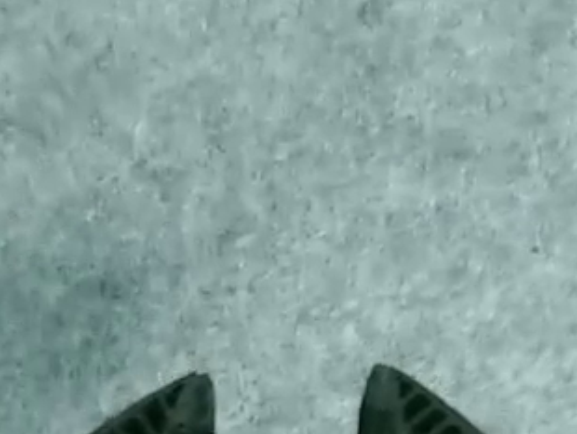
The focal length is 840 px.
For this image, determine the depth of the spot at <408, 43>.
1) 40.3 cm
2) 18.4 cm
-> 2
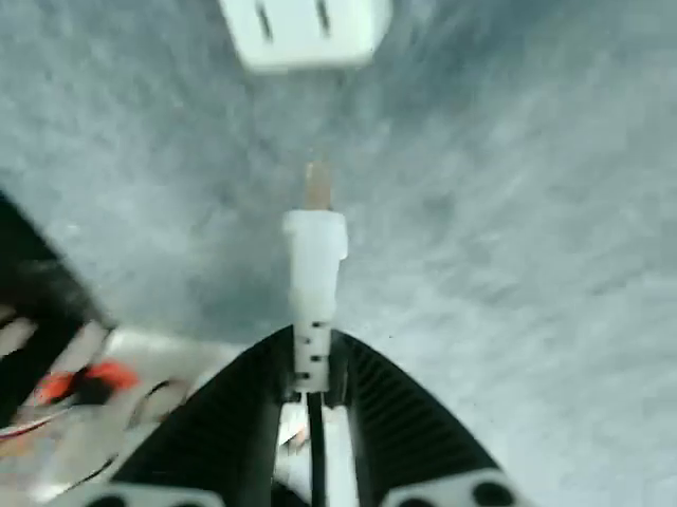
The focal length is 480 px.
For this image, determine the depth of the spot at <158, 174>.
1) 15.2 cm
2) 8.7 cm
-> 1
